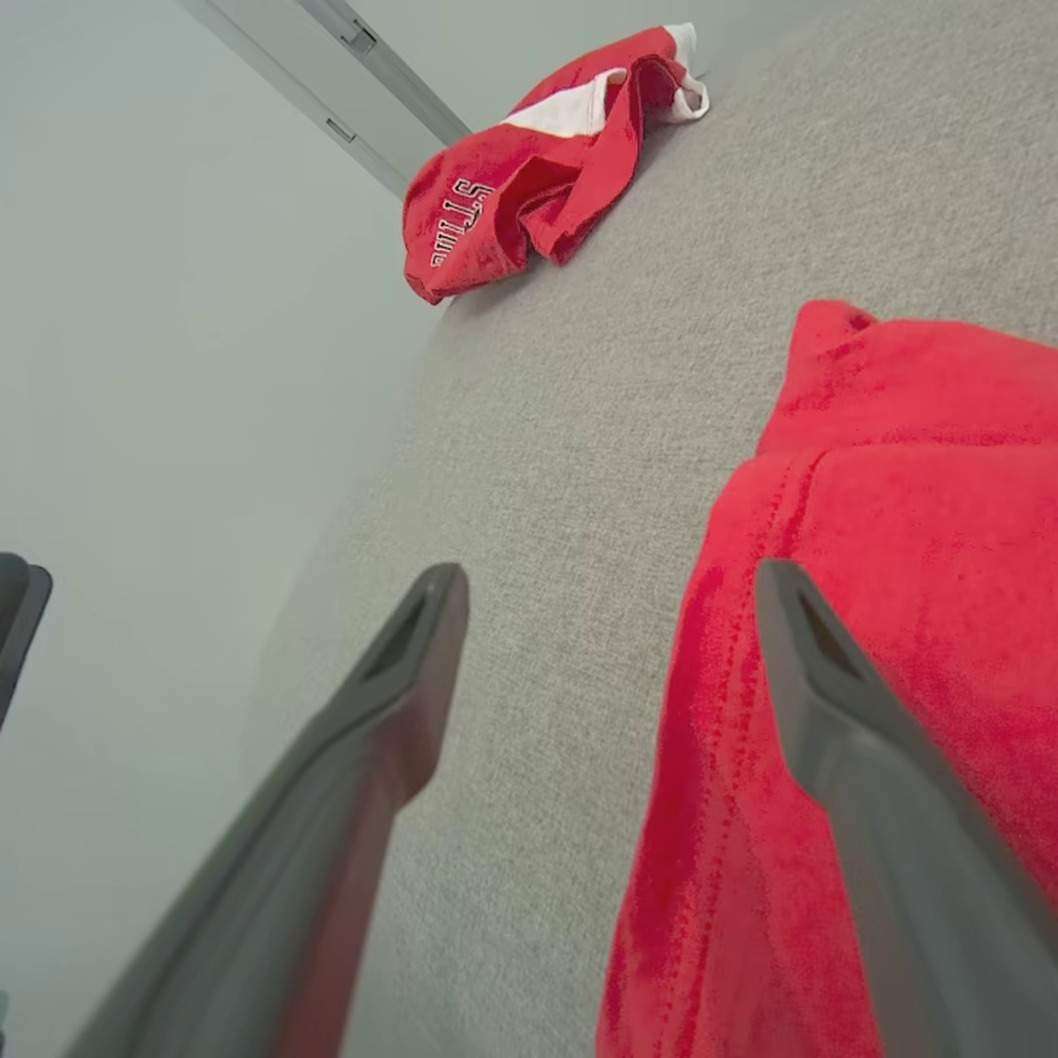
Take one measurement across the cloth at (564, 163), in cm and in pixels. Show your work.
Actual size ≈ 20.6 cm
Edge pixels: (406, 274), (691, 75)
Apparent size = √((691 − 406)² + (274 − 75)²) = 348 px
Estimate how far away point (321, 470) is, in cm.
80.8
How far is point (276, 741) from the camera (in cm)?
37.1
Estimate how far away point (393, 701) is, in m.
0.08
